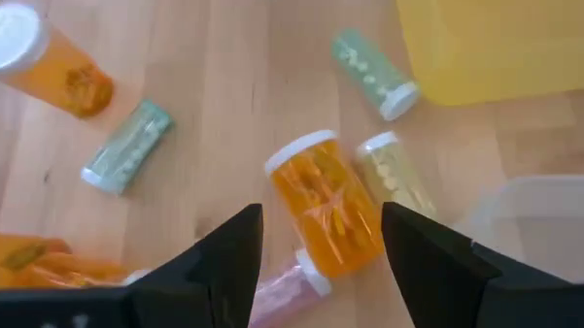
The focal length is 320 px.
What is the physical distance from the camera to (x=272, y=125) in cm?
20.9

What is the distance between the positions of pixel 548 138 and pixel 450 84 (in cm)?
6.8

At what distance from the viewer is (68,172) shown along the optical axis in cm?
21.7

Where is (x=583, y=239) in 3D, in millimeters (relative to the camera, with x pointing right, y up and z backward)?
(157, -41, -165)

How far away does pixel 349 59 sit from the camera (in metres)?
0.211

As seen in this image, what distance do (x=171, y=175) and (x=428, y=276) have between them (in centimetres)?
17.4

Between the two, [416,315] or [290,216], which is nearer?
[416,315]

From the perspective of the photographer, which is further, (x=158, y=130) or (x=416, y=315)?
(x=158, y=130)

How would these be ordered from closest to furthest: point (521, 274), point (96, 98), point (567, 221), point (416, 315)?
point (521, 274) < point (416, 315) < point (567, 221) < point (96, 98)

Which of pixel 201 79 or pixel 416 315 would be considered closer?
pixel 416 315

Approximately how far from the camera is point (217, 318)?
63mm

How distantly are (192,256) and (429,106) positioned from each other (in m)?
0.179

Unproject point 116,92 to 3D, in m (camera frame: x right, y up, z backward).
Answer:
(-0.129, 0.052, -0.232)

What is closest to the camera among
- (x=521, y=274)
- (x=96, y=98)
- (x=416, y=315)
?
(x=521, y=274)

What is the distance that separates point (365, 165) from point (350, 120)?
0.113 feet

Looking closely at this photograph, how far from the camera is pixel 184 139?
21.4 centimetres

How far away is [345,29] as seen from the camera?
0.224m

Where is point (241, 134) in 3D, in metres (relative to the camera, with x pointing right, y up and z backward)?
(-0.033, 0.020, -0.210)

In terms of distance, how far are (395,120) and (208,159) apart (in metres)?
0.124

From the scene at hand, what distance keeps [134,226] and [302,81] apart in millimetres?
145

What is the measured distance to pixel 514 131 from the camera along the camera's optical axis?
18.8 cm

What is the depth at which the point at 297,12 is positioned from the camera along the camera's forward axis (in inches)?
9.21

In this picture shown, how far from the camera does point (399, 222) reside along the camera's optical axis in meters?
0.092
